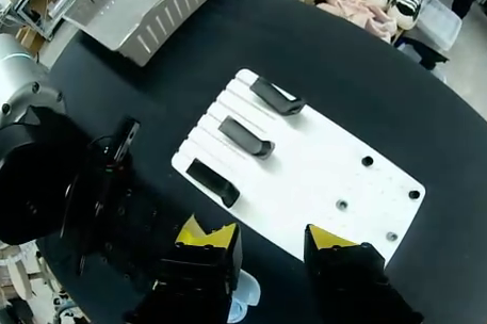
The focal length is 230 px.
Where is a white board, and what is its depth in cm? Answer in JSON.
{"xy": [314, 180], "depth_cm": 25.3}
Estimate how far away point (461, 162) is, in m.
0.258
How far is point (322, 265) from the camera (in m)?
0.081
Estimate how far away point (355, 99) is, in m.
0.285
